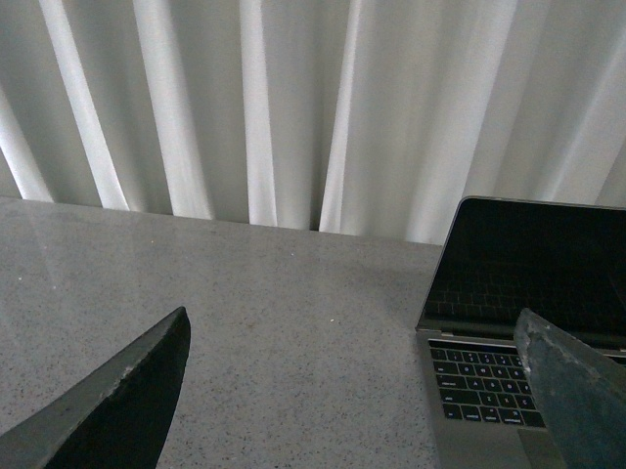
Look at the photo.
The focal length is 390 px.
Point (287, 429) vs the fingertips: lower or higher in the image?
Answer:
In the image, point (287, 429) appears lower than the fingertips.
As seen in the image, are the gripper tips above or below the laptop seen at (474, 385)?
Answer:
The gripper tips appear above the laptop seen at (474, 385) in the image.
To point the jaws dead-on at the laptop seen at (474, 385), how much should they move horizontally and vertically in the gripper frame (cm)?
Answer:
It's 17 centimetres right and 28 centimetres down.
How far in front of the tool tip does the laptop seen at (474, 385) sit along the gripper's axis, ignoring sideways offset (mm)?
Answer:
211 millimetres forward.
